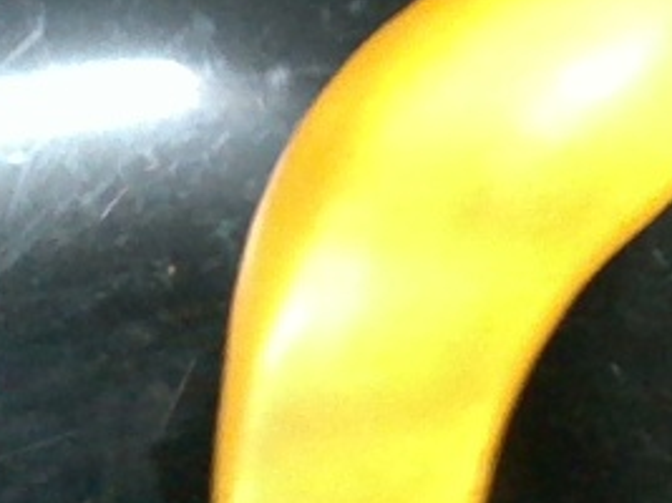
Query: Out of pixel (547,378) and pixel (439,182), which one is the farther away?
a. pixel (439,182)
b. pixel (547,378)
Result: b.
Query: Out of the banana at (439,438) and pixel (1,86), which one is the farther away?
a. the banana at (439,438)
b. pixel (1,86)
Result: b.
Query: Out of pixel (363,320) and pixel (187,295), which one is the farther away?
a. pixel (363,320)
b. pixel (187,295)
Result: b.
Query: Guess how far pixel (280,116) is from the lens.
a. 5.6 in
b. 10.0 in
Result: a.
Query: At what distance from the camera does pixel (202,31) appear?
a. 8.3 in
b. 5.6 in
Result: b.
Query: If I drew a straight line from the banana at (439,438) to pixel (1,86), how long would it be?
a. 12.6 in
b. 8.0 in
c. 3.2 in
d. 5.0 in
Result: c.
